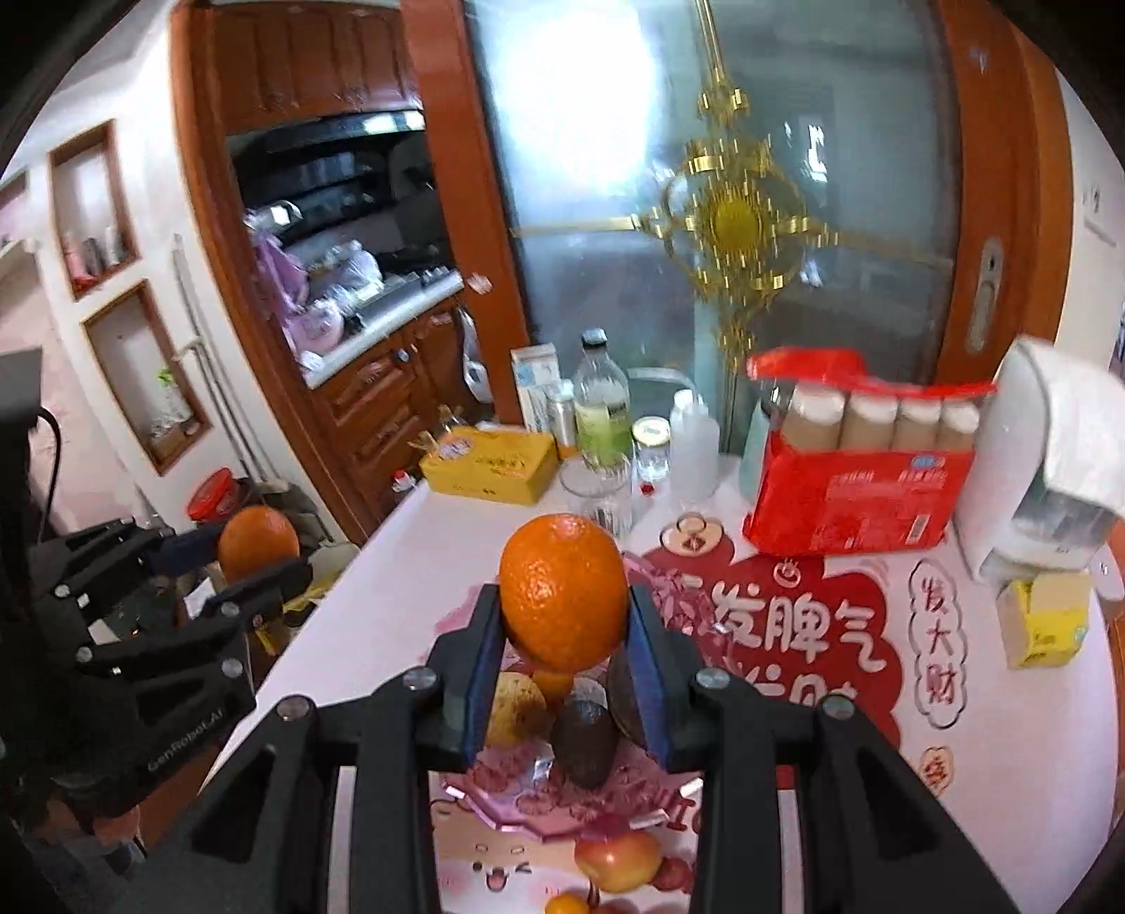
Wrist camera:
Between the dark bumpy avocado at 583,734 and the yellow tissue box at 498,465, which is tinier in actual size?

The dark bumpy avocado.

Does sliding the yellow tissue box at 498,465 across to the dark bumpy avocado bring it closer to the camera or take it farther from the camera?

Closer.

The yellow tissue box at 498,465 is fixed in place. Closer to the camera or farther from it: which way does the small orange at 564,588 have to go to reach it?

Farther.

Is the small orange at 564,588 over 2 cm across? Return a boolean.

True

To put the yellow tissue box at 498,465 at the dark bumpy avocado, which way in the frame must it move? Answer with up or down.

Down.

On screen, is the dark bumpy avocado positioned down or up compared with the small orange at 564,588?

Down.

